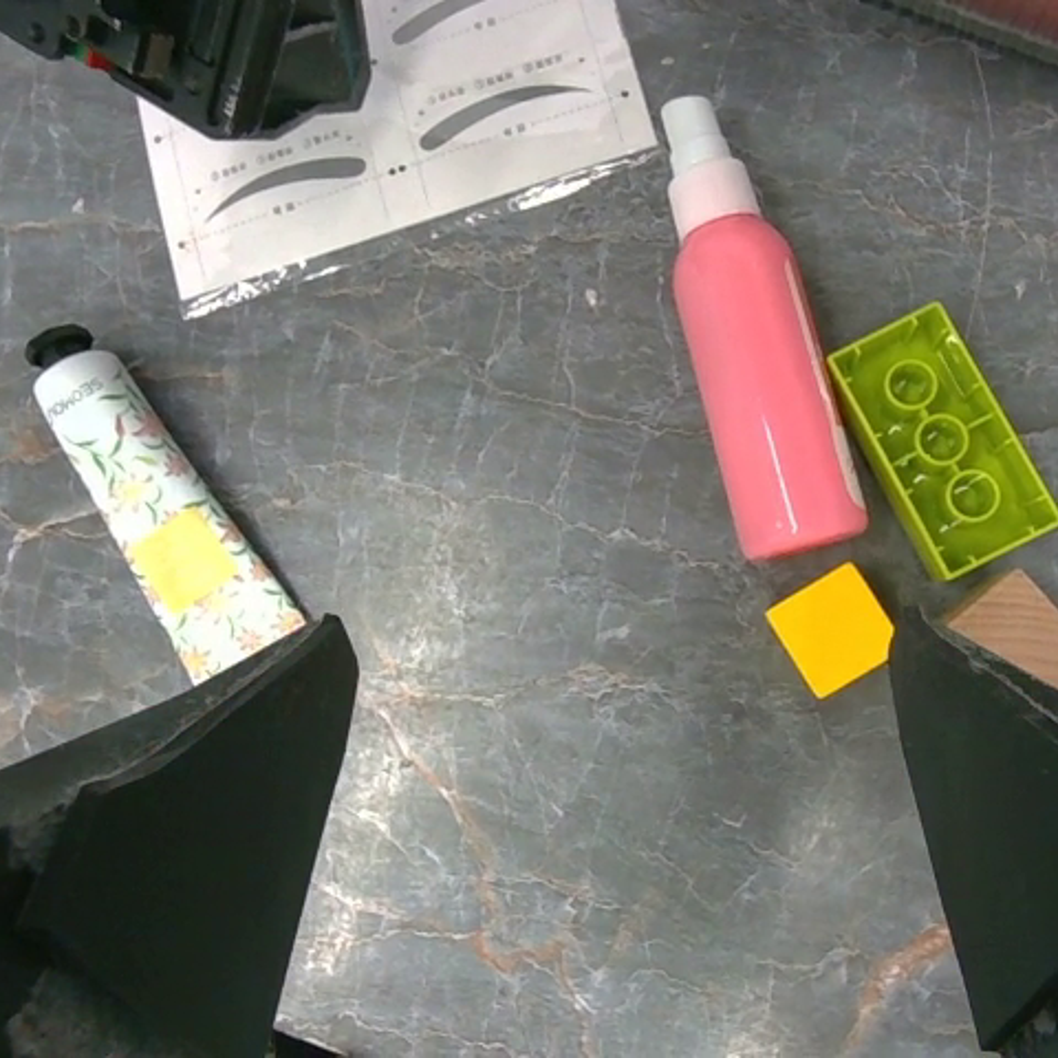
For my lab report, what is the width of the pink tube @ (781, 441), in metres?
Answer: Approx. 0.032 m
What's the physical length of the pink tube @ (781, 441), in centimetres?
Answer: Approx. 12.4 cm
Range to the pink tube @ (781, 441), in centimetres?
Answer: Approx. 23.3 cm
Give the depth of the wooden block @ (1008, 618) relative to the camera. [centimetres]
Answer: Approx. 22.4 cm
